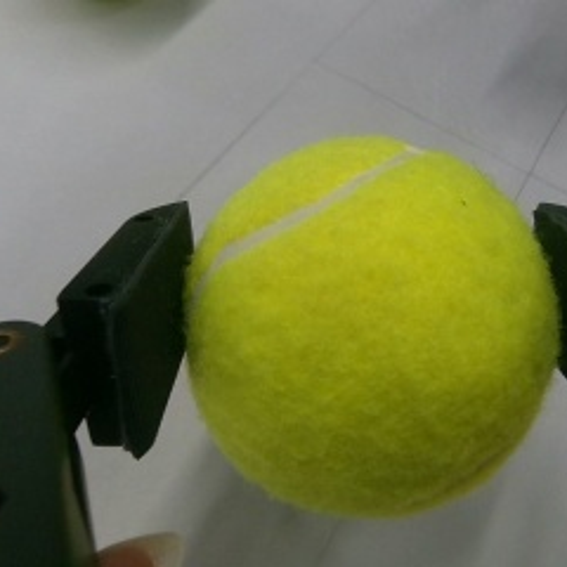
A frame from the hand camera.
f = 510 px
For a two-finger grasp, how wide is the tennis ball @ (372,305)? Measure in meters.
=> Approximately 0.063 m.
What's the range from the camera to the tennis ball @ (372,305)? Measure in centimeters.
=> The camera is 7.3 cm from the tennis ball @ (372,305).
